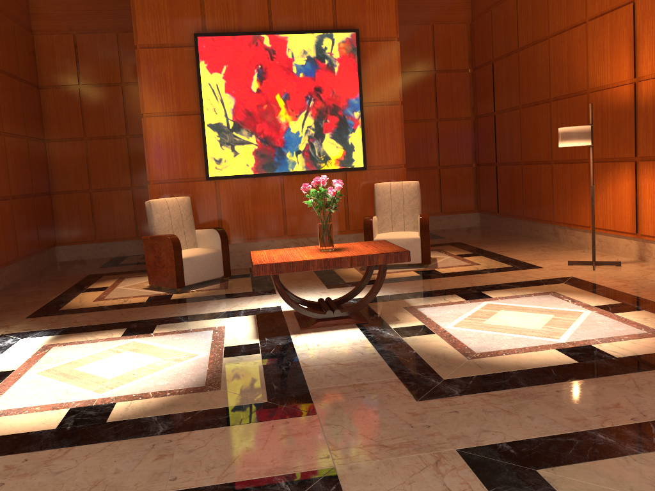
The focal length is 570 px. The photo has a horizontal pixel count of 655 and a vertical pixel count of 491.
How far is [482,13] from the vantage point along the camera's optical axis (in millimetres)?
9101

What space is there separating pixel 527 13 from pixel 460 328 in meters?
5.49

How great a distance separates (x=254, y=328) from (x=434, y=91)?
644 centimetres

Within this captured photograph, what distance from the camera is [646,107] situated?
5652mm

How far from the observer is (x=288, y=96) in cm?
693

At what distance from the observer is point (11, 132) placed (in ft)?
24.2

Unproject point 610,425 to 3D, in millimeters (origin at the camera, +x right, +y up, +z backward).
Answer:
(1223, -876, -2450)

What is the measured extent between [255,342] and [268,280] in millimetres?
2236

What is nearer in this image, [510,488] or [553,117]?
[510,488]

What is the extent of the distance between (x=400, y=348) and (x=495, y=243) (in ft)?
15.2

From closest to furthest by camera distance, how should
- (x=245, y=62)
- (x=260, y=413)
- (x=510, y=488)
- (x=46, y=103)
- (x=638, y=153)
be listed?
(x=510, y=488) → (x=260, y=413) → (x=638, y=153) → (x=245, y=62) → (x=46, y=103)

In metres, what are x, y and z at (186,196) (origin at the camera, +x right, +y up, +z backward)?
(-1.72, 0.32, -6.91)

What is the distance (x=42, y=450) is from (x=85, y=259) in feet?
22.5

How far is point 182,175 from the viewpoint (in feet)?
22.6

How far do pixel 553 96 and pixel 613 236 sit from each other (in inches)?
78.7

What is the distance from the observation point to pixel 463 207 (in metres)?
9.79

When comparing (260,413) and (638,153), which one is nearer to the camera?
(260,413)

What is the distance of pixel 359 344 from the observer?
12.4ft

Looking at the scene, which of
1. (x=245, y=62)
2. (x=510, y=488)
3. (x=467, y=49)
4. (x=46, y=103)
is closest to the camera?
(x=510, y=488)

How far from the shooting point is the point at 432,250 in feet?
24.7

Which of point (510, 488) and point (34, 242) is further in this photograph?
point (34, 242)

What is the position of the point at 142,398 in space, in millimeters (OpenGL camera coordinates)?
(-1010, -959, -3092)

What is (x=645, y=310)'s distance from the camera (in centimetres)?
414
